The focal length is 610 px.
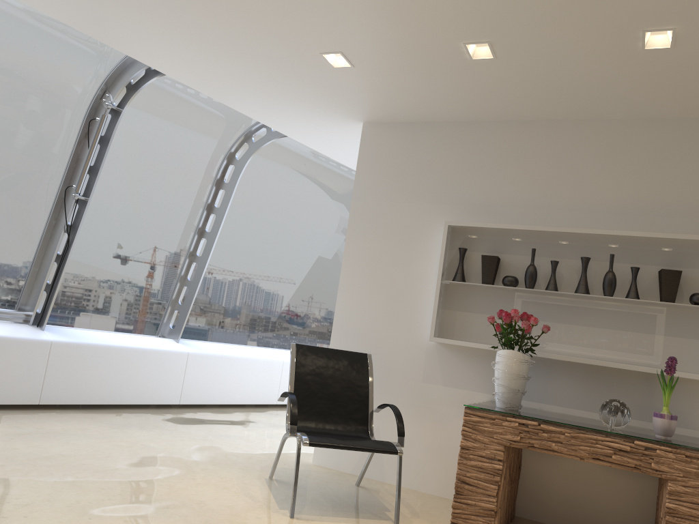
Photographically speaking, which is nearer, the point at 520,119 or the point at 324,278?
the point at 520,119

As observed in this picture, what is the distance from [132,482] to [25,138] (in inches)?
129

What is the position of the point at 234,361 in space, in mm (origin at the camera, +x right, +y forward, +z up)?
(-1373, 7225, -1185)

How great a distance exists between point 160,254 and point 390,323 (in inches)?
121

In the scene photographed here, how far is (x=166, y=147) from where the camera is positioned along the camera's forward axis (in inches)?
248

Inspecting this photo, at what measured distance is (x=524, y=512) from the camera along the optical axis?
4210mm

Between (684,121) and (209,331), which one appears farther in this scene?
(209,331)

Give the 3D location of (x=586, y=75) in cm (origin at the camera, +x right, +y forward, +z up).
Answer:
(149, 382, 118)

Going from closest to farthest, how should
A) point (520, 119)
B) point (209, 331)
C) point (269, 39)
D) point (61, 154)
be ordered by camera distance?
point (269, 39), point (520, 119), point (61, 154), point (209, 331)

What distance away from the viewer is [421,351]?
185 inches

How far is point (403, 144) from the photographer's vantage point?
5062 millimetres

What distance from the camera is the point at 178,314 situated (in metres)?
7.09

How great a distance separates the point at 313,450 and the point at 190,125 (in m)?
3.50

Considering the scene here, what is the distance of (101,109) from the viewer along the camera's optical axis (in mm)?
5534

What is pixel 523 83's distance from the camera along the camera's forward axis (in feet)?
13.3

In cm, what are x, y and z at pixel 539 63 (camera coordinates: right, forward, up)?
(118, 376, 123)

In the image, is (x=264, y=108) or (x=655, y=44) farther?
(x=264, y=108)

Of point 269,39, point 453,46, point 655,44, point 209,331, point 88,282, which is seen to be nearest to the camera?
point 655,44

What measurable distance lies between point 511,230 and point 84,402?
424 centimetres

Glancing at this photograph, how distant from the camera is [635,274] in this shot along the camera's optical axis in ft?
13.2

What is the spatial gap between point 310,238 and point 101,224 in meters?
2.98

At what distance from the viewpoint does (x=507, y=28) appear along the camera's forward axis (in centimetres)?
342

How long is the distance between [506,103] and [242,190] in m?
3.68
